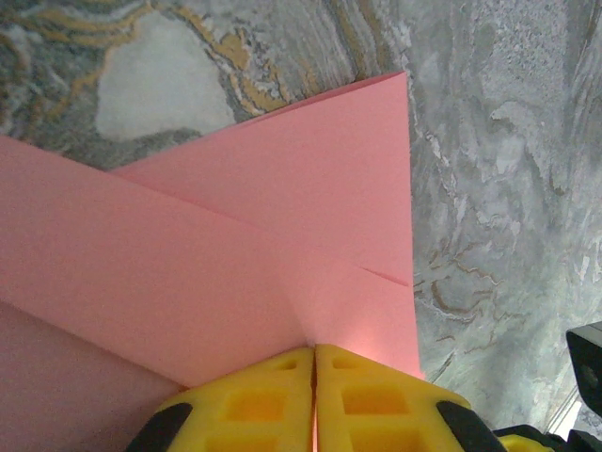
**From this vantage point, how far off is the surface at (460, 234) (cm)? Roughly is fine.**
13 cm

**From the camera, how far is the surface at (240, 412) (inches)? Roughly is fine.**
3 in

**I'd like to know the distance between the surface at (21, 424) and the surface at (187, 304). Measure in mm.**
28 mm

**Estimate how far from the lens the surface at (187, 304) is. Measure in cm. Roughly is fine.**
7 cm

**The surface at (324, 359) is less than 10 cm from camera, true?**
Yes

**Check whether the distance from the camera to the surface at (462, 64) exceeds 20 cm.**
No

